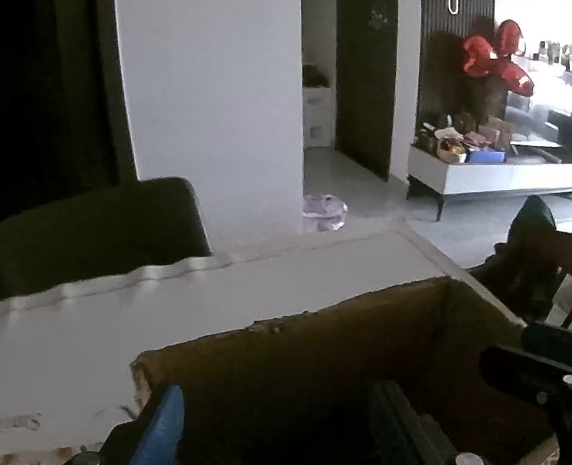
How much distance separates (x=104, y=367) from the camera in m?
0.38

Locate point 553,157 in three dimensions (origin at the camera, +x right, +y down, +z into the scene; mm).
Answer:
(2192, -705, 2567)

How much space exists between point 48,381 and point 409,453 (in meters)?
0.43

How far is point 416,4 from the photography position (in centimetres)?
205.8

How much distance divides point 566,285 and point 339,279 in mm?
1898

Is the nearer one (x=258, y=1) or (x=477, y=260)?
(x=258, y=1)

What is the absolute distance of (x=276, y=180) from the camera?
1.43 meters

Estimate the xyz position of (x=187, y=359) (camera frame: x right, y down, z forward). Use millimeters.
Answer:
(-57, 73, 208)

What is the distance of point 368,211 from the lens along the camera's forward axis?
7.927ft

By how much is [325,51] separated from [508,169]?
6.570 feet

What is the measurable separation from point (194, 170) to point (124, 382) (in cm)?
102.0

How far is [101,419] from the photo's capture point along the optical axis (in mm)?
316

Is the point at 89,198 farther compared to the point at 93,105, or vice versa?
the point at 93,105

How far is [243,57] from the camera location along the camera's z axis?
46.32 inches

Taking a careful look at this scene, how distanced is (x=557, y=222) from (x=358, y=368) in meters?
3.00

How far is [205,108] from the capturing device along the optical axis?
1.22m

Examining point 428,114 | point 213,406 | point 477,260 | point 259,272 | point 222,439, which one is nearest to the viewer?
point 213,406

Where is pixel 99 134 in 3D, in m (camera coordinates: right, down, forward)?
(-0.645, -0.365, 1.204)

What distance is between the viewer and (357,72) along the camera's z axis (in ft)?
9.81

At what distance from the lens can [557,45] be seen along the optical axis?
2.34 metres

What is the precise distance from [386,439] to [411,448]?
15mm

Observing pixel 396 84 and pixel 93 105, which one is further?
pixel 396 84

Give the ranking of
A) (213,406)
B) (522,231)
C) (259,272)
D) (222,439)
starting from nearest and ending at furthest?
(213,406) < (222,439) < (259,272) < (522,231)
